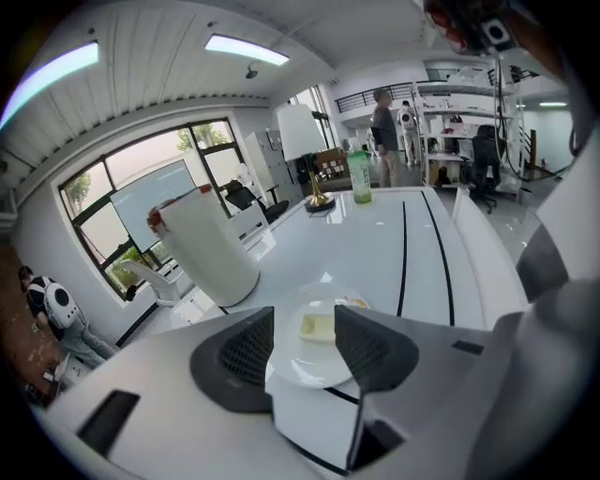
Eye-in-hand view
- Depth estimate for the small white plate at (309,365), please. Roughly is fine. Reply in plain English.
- That's 0.15m.
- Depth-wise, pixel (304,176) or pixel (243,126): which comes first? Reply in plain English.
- Pixel (243,126) is nearer the lens.
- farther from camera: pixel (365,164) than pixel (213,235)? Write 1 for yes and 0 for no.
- 1
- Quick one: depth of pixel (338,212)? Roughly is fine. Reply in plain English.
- It's 0.49m away.
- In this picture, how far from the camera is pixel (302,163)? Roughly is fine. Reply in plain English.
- Its depth is about 3.63m.
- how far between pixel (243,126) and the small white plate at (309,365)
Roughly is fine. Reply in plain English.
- Somewhere around 4.01m.
